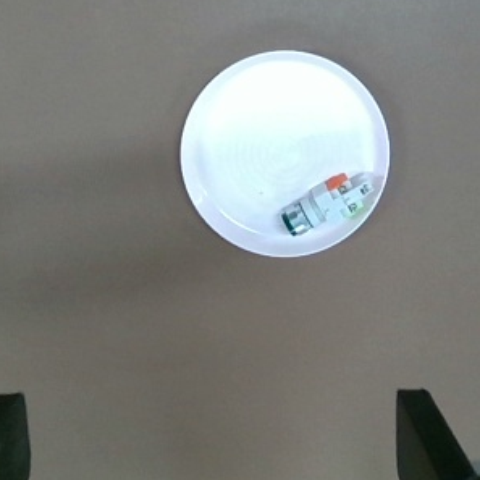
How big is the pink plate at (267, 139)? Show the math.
Actual size: about 17.9 cm
Edges: (180, 154), (388, 154)
Size in pixels = 388 - 180 = 208 px
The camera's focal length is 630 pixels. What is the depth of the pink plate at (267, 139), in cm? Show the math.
Distance from the camera = focal length * actual size / size in pixels = 630 * 17.9 / 208 = 54.2 cm
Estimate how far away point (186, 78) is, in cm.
55.2
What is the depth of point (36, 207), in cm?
57.9
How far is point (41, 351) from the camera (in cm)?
60.6
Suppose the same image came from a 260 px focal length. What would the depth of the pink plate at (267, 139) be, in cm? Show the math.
Distance from the camera = focal length * actual size / size in pixels = 260 * 17.9 / 208 = 22.4 cm
